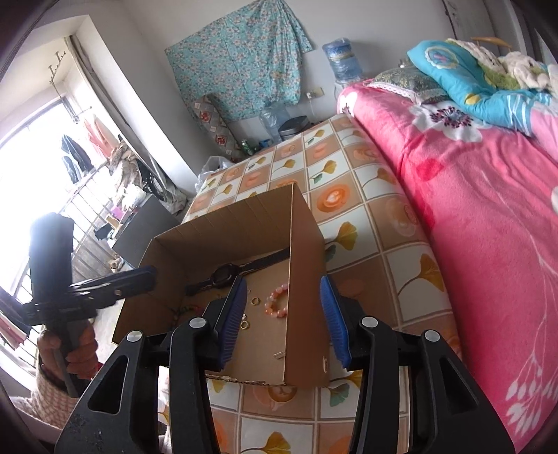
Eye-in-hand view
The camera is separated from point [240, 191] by 57 centimeters.
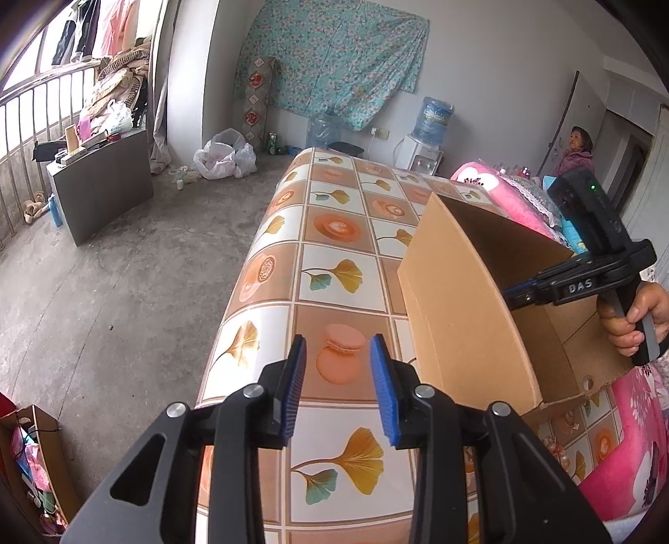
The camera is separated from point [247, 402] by 7 centimeters.
